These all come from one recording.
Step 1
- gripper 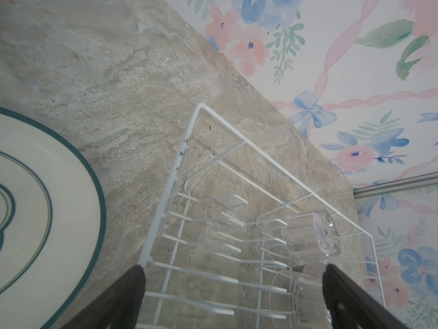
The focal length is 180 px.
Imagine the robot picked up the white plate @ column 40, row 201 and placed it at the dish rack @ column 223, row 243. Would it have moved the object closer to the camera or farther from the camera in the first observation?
farther
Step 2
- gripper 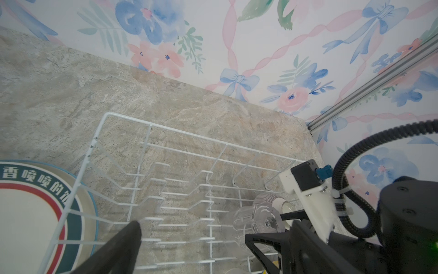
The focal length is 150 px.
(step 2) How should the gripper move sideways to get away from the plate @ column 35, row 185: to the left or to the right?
right
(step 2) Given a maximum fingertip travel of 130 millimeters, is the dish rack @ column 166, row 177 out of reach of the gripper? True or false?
true
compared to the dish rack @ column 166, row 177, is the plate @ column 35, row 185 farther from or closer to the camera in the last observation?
closer
